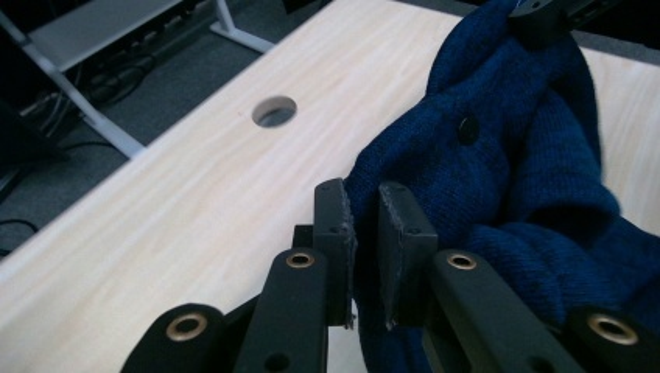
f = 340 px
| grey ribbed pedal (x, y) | No grey ribbed pedal visible. |
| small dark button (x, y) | 467,129 |
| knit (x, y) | 498,187 |
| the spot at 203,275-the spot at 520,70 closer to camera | The spot at 520,70. |
